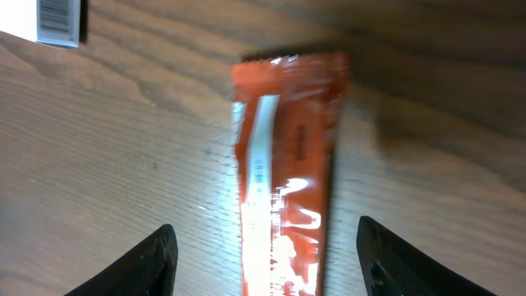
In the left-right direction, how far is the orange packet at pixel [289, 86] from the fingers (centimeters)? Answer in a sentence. For the fingers to line up with the orange packet, the hand should shift 1.2 centimetres right.
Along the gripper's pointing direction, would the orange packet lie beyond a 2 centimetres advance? Yes
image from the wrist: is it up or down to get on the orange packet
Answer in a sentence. In the wrist camera frame, the gripper points at the orange packet by going up.
